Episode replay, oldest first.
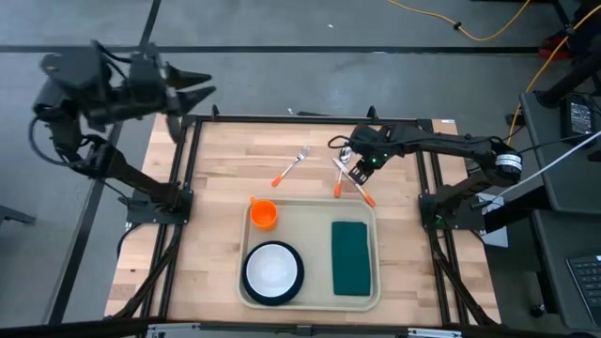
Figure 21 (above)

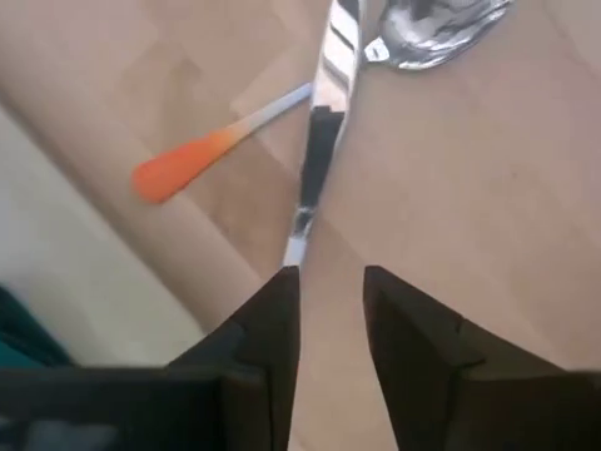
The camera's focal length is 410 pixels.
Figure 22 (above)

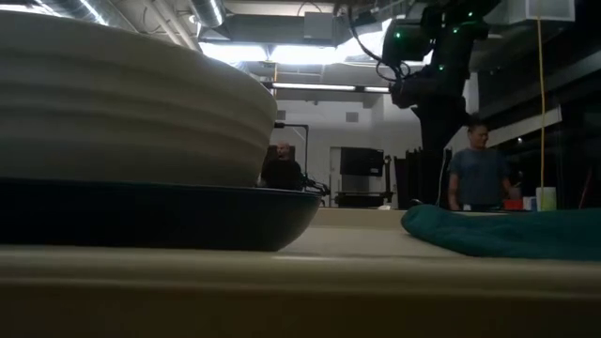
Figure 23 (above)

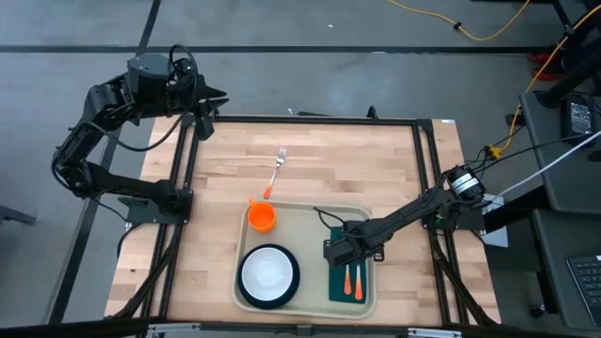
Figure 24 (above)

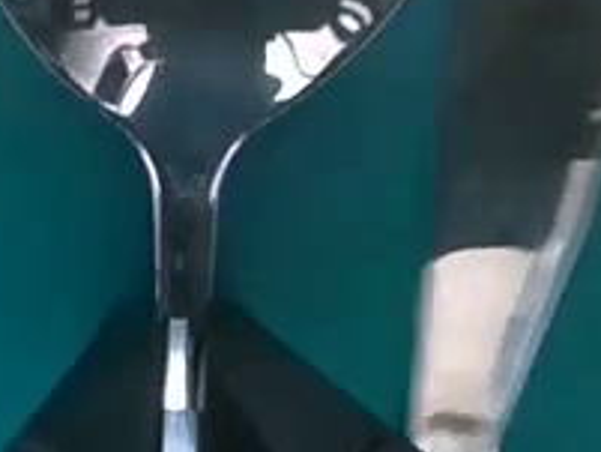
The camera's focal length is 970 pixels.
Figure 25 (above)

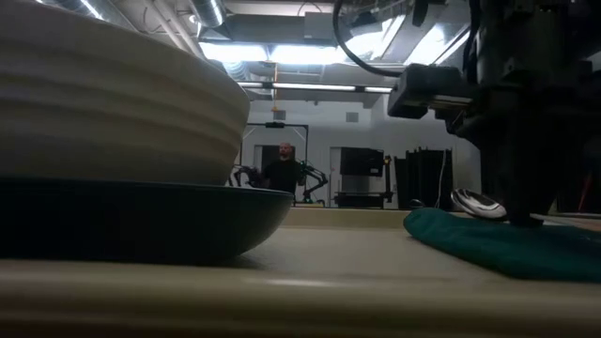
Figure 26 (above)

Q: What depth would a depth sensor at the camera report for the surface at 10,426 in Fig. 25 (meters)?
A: About 0.121m
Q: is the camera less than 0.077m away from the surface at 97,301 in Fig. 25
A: No
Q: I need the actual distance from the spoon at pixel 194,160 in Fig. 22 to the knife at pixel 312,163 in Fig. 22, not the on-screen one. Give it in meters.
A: About 0.061m
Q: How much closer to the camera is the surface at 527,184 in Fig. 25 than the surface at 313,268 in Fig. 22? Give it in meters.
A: 0.101m
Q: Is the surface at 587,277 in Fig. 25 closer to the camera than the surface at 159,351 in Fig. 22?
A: Yes
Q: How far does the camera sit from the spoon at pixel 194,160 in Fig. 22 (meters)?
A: About 0.208m
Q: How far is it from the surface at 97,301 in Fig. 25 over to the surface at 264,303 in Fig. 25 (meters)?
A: About 0.020m
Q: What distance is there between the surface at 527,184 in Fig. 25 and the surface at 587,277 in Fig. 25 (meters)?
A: About 0.015m
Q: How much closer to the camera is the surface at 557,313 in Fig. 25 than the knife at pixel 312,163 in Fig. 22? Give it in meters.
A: 0.079m
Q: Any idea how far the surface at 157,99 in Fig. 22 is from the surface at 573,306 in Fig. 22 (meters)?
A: About 0.240m
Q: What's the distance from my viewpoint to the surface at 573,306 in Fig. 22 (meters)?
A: About 0.213m
